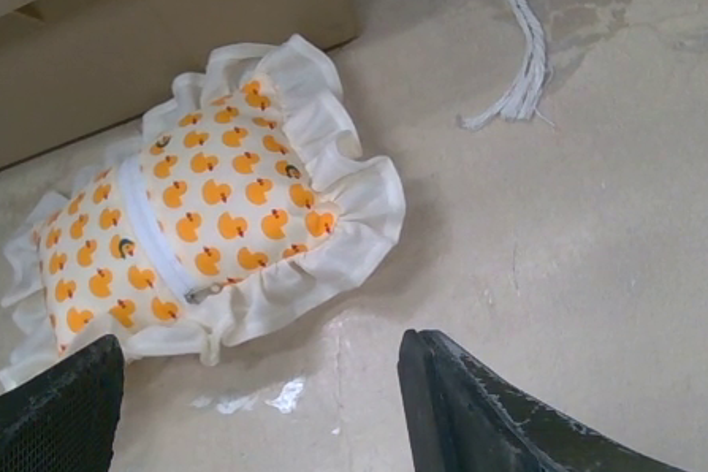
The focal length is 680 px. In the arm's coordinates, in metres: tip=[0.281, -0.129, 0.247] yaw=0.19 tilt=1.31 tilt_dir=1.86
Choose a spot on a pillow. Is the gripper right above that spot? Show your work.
Pillow: pixel (232, 222)
Where the gripper would land: (448, 464)
Gap right in the picture ≈ -0.096 m
Gap up in the picture ≈ 0.123 m
Picture right, in the arm's axes = (cos(yaw), sin(yaw)) = (cos(0.19), sin(0.19)) = (0.982, 0.189)
Picture up, in the arm's axes = (-sin(yaw), cos(yaw)) = (-0.189, 0.982)
Move = gap right · picture right + gap up · picture up = -0.096 · (0.982, 0.189) + 0.123 · (-0.189, 0.982) = (-0.118, 0.103) m
Target = tip + move = (0.281, -0.129) + (-0.118, 0.103) = (0.163, -0.026) m
Length of the move = √((-0.118)² + 0.103²) = 0.157 m
Lined up (within 0.02 m)? 0.157 ≥ 0.02, so no
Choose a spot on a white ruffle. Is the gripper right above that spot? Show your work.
White ruffle: pixel (255, 306)
Where the gripper would land: (448, 464)
Gap right in the picture ≈ -0.087 m
Gap up in the picture ≈ 0.079 m
Picture right, in the arm's axes = (cos(yaw), sin(yaw)) = (cos(0.19), sin(0.19)) = (0.982, 0.189)
Picture up, in the arm's axes = (-sin(yaw), cos(yaw)) = (-0.189, 0.982)
Move = gap right · picture right + gap up · picture up = -0.087 · (0.982, 0.189) + 0.079 · (-0.189, 0.982) = (-0.100, 0.061) m
Target = tip + move = (0.281, -0.129) + (-0.100, 0.061) = (0.181, -0.068) m
Length of the move = √((-0.100)² + 0.061²) = 0.117 m
Lined up (within 0.02 m)? 0.117 ≥ 0.02, so no
